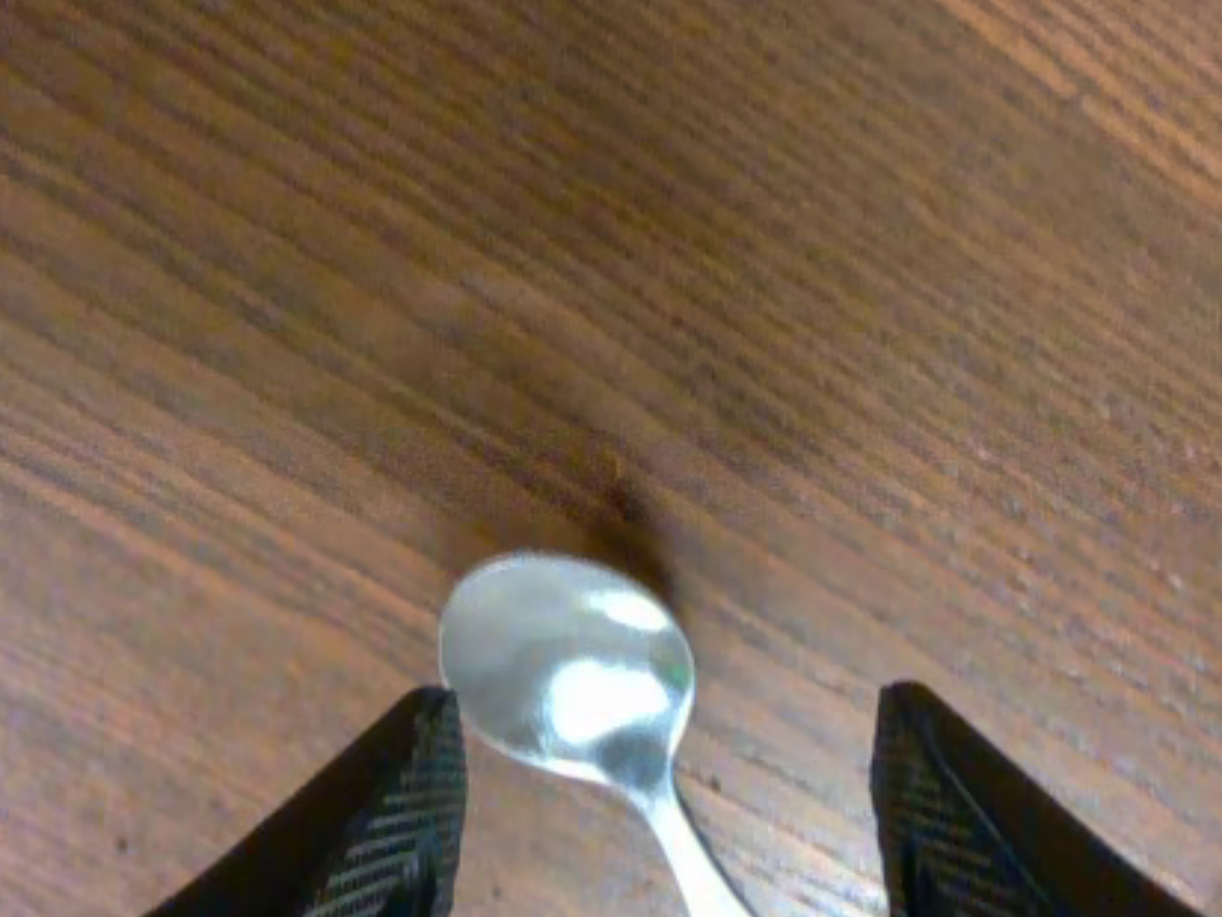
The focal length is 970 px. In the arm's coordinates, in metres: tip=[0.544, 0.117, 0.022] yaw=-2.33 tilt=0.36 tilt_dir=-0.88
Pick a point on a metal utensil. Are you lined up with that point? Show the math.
Metal utensil: pixel (565, 642)
Spot straight below the gripper: (661, 655)
Error right in the image ≈ -0.012 m
Error up in the image ≈ 0.002 m
Image right, in the arm's axes = (cos(yaw), sin(yaw)) = (cos(-2.33), sin(-2.33)) = (-0.688, -0.725)
Image up, in the arm's axes = (-sin(yaw), cos(yaw)) = (0.725, -0.688)
Move = error right × image right + error up × image up = -0.012 × (-0.688, -0.725) + 0.002 × (0.725, -0.688) = (0.010, 0.007) m
New position = tip + move = (0.544, 0.117) + (0.010, 0.007) = (0.554, 0.124) m
Length of the move = √(0.010² + 0.007²) = 0.012 m
Lined up (within 0.02 m)? 0.012 < 0.02, so yes
